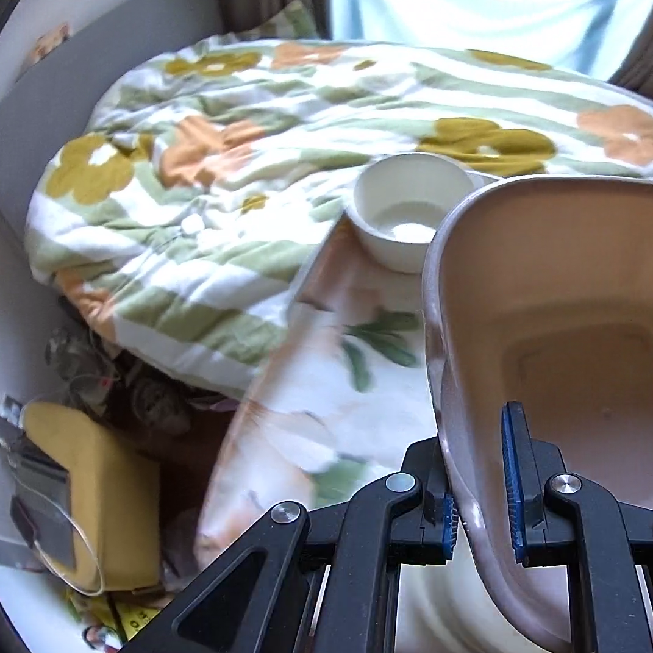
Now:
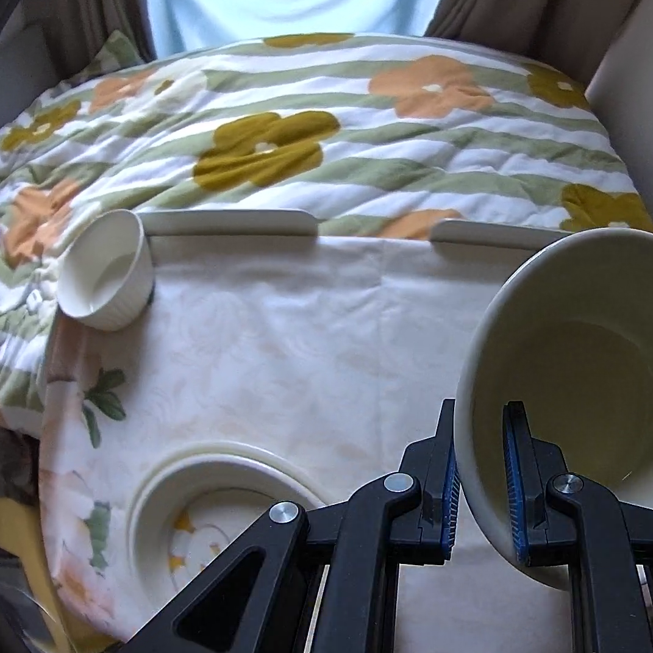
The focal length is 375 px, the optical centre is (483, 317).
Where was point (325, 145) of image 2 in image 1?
[549, 165]
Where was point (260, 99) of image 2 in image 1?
[473, 105]
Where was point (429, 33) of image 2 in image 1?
[614, 81]
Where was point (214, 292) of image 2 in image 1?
hidden
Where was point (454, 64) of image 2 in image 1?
[647, 118]
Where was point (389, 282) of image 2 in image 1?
out of view
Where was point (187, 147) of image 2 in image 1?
[405, 128]
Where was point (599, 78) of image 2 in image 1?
out of view
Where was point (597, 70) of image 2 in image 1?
out of view
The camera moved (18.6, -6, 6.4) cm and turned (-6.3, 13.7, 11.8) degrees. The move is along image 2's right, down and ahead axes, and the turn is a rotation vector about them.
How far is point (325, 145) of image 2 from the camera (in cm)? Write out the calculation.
Match in image 1: (549, 165)
Lens distortion: too large to triangulate
Depth ~ 58.8 cm
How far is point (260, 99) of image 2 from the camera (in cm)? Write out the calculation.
Match in image 1: (473, 105)
Lens distortion: too large to triangulate
Depth ~ 60.3 cm
